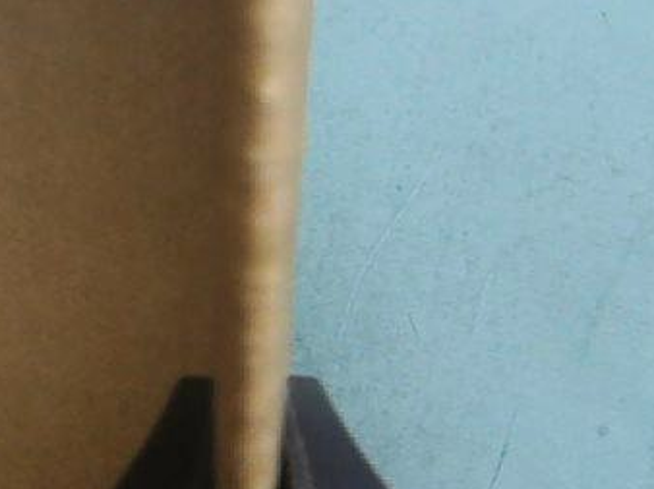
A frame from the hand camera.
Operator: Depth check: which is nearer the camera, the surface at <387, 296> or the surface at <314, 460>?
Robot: surface at <314, 460>
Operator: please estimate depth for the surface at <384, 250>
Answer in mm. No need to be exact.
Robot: 380
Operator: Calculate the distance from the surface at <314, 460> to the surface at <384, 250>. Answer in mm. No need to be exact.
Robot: 283
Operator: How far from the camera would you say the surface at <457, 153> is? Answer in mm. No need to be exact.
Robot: 393
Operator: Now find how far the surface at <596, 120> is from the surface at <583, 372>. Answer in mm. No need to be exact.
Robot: 103
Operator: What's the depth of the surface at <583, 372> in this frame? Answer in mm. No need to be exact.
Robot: 375
